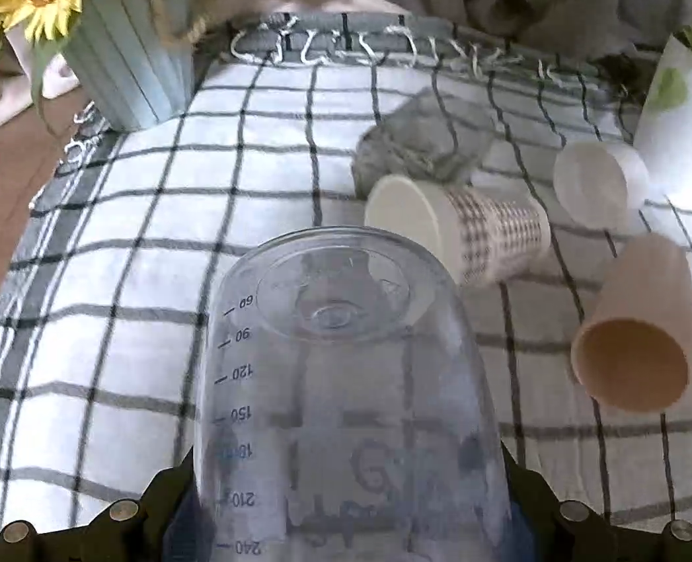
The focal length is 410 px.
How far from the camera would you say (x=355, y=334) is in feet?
0.305

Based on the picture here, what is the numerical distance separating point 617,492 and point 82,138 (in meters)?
0.525

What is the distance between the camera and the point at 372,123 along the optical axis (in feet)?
1.098

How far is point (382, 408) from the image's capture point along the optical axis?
0.082m

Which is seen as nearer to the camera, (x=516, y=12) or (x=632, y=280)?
(x=632, y=280)

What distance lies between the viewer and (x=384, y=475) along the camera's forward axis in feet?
0.239

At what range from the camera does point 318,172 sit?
295mm

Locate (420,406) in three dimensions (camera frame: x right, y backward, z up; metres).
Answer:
(0.016, -0.083, -0.027)

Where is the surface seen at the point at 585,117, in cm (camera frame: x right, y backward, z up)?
(27.3, -38.2, 19.6)

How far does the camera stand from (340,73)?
0.384m

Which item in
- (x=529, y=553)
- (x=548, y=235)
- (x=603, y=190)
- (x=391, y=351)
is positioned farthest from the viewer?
(x=603, y=190)

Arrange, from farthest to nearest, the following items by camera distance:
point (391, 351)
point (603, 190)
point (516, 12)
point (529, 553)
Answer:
point (516, 12), point (603, 190), point (391, 351), point (529, 553)

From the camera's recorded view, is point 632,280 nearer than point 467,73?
Yes

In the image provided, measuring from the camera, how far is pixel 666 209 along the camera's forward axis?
1.009 ft

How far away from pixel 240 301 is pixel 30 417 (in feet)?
0.640

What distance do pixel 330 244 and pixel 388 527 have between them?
74 millimetres

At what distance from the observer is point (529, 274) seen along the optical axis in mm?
250

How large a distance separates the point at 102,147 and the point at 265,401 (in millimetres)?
353

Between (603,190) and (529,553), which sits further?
(603,190)

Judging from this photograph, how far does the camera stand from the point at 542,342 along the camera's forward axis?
8.76 inches

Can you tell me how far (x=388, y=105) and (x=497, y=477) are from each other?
34.4 centimetres

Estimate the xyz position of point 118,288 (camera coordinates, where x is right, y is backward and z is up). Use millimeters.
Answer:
(-146, -232, -2)

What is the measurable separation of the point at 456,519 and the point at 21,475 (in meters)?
0.242
